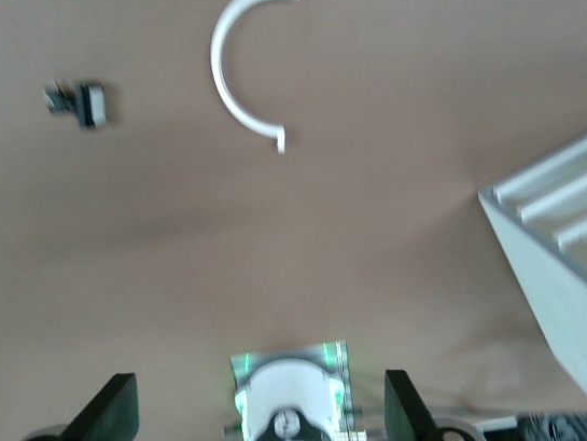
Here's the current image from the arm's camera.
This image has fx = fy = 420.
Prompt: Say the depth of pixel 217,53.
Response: 18.3 inches.

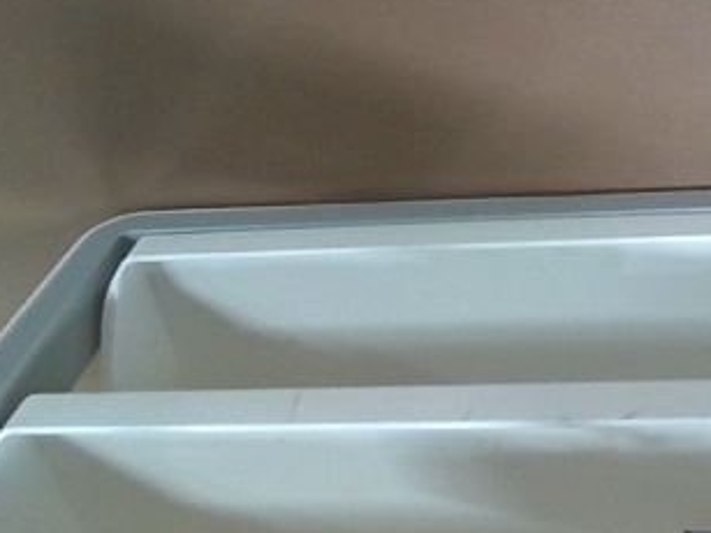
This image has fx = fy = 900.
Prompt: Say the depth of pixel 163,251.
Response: 10.5 inches.

